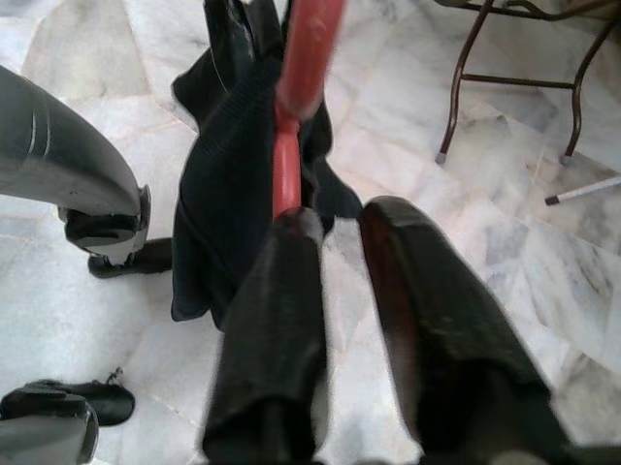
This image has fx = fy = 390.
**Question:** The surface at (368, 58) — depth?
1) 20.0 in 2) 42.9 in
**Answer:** 2

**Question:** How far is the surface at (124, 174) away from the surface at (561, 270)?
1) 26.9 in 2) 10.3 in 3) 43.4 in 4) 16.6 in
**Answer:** 3

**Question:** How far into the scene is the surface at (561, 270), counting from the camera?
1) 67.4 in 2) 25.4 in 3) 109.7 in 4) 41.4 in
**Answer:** 4

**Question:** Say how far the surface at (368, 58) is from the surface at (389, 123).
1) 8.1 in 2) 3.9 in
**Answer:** 1

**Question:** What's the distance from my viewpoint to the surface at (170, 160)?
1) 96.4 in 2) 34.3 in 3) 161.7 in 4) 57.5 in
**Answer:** 2

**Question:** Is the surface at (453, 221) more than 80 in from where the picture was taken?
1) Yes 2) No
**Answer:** 2

